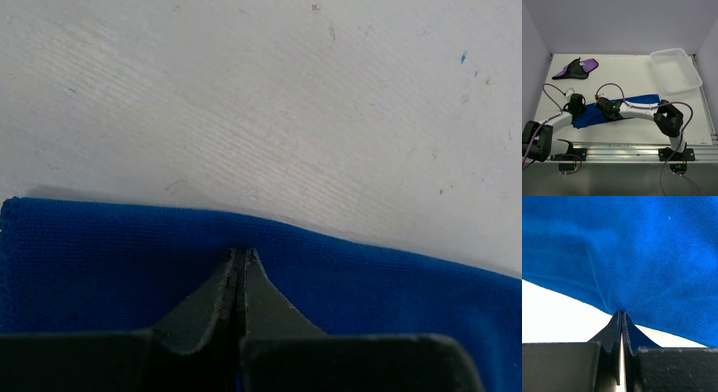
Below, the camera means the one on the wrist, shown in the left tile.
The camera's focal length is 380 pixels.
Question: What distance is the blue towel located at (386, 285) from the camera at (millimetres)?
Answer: 170mm

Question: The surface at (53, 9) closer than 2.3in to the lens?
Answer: No

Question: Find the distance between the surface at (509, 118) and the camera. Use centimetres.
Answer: 18.8cm

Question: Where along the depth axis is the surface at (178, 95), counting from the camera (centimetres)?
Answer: 14.2cm

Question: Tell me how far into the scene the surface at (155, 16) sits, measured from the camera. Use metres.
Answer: 0.137m

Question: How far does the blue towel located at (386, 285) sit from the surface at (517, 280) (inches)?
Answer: 2.9in

